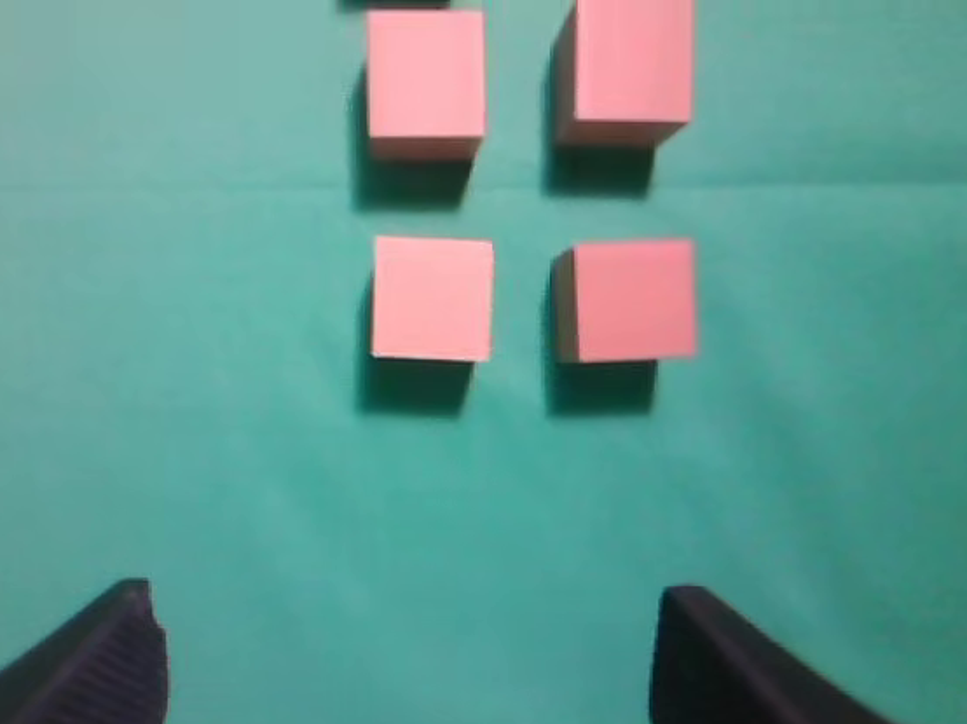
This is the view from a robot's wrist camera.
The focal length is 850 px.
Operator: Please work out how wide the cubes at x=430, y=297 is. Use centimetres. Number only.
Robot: 3.0
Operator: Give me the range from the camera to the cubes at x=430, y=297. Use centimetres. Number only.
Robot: 21.8
